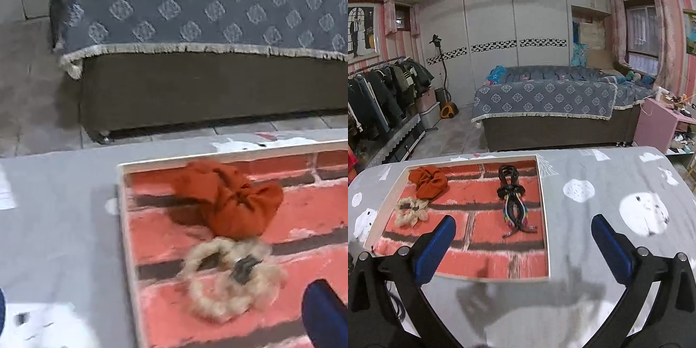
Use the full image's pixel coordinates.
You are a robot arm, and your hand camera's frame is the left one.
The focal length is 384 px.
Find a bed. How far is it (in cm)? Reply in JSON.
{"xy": [213, 33], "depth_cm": 143.3}
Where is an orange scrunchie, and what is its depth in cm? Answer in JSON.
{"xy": [228, 198], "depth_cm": 32.6}
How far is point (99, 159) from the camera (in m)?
0.42
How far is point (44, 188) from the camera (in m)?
0.38
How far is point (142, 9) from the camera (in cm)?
132.3
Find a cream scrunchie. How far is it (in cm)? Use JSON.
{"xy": [232, 281], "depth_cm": 28.0}
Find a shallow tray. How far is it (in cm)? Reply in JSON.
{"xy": [135, 294], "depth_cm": 25.9}
